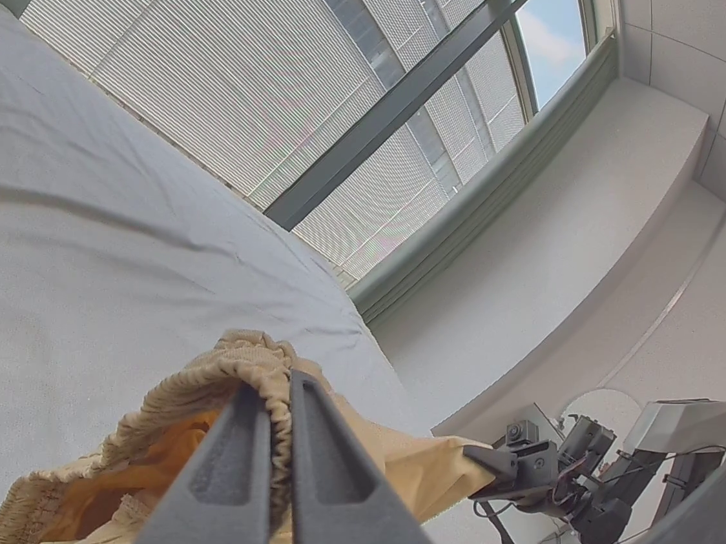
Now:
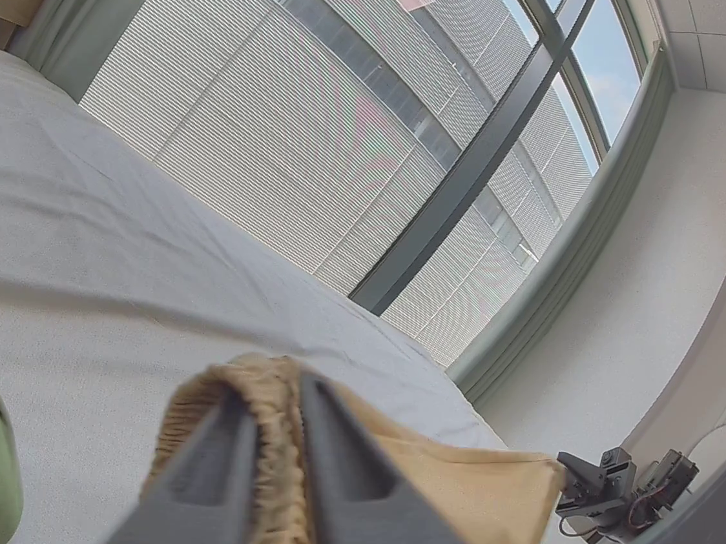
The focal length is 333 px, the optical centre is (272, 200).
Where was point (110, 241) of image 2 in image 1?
[40, 148]
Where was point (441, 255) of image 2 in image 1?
[357, 179]
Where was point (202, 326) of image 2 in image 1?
[108, 216]
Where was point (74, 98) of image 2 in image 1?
[16, 13]
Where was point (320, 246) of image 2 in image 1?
[245, 159]
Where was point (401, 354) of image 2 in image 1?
[304, 262]
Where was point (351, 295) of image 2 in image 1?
[269, 206]
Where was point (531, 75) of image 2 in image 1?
[473, 27]
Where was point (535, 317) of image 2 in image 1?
[442, 249]
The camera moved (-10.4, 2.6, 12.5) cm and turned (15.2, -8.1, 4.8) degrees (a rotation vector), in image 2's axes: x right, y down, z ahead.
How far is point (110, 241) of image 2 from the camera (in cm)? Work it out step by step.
Same point in image 1: (40, 148)
Lens distortion: too large to triangulate
Estimated depth ≈ 43.7 cm
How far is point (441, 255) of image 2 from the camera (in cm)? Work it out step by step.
Same point in image 1: (357, 179)
Lens distortion: too large to triangulate
Estimated depth ≈ 136.4 cm
